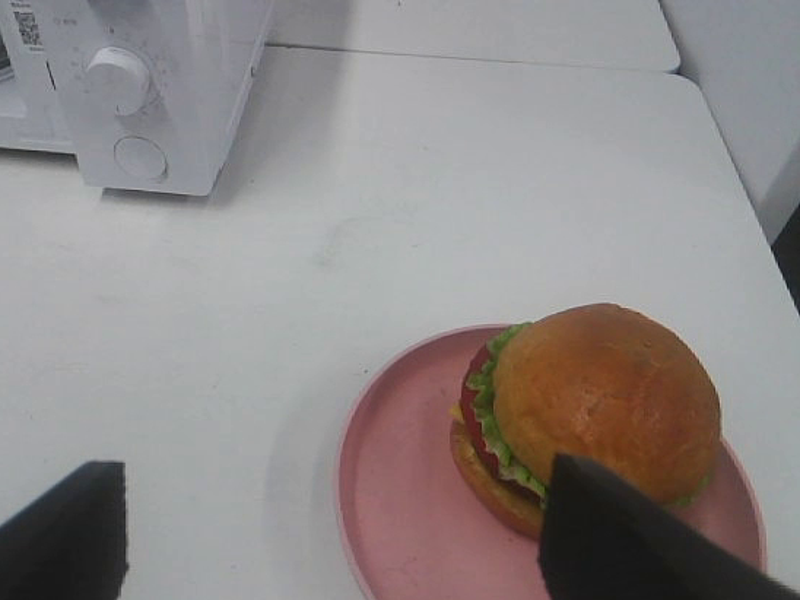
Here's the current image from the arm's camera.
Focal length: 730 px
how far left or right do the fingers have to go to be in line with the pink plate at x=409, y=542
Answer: 4.1 cm right
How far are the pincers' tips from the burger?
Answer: about 21.6 cm
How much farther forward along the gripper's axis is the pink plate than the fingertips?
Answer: about 20.1 cm
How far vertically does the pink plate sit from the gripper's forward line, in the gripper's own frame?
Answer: 16.2 cm down
